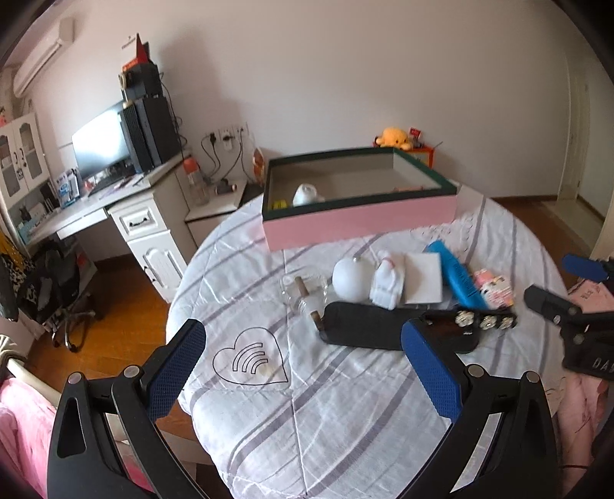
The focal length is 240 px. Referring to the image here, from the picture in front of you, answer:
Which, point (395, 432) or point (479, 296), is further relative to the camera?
point (479, 296)

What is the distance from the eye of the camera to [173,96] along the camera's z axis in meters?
0.990

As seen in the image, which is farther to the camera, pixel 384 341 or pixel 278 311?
pixel 278 311

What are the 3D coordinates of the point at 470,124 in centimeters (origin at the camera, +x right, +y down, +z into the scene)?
(120.1, -90.4, 117.1)

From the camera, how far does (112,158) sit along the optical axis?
0.997 metres

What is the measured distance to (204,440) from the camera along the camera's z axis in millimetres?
142

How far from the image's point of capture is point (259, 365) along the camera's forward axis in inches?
7.16

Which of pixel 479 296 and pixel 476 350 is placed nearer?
pixel 476 350

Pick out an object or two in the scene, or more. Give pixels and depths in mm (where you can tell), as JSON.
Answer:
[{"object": "blue case", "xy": [459, 278], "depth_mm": 196}, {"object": "clear glass bottle", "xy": [303, 293]}, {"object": "white ball", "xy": [351, 278], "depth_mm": 202}, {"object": "bedspread", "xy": [307, 403], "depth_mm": 151}, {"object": "black flat case", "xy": [368, 326], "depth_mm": 189}, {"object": "monitor", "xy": [100, 153]}]

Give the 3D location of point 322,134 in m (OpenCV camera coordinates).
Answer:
(0.122, -0.677, 1.237)

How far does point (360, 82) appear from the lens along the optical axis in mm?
1048

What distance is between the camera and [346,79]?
1039 mm

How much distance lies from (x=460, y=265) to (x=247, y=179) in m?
1.318

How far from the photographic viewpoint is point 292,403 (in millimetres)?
152

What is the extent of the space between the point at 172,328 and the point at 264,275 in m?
0.124

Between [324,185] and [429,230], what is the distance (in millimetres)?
218

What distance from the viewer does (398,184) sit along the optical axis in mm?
418

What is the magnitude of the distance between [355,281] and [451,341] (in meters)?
0.102
